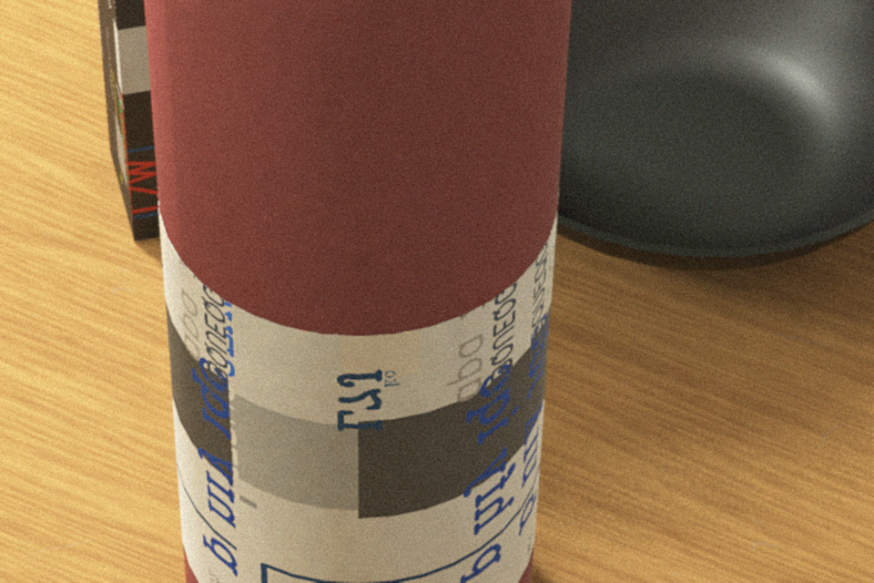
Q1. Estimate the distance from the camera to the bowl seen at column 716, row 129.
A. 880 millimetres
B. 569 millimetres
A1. A. 880 millimetres

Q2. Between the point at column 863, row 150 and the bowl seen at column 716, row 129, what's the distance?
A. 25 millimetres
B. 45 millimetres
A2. B. 45 millimetres

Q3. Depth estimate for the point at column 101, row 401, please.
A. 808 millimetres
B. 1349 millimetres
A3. A. 808 millimetres

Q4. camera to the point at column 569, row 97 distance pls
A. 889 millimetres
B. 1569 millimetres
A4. A. 889 millimetres

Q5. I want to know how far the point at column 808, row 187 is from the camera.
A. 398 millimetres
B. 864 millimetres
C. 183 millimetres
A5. B. 864 millimetres

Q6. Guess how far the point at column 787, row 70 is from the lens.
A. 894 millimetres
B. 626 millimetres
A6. A. 894 millimetres

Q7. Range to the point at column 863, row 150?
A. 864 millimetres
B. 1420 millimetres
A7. A. 864 millimetres

